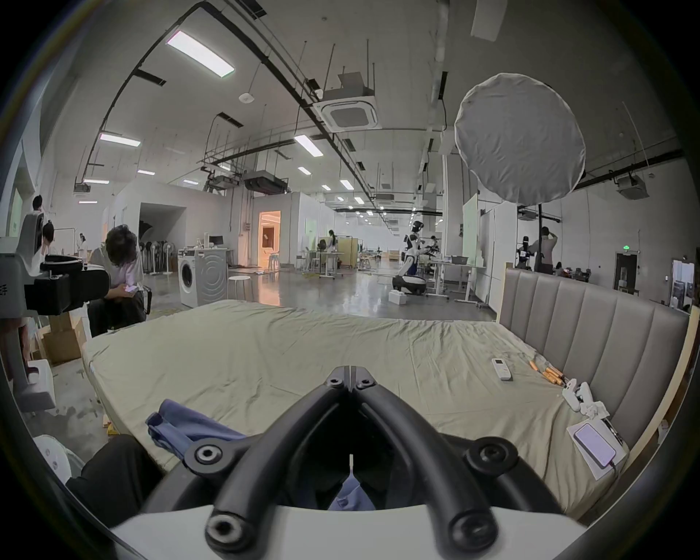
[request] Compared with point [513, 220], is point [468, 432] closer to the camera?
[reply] yes
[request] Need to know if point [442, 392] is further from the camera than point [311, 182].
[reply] no
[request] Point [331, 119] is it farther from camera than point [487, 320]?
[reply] yes
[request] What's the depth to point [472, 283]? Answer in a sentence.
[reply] The estimated depth of point [472, 283] from the camera is 4.2 metres.
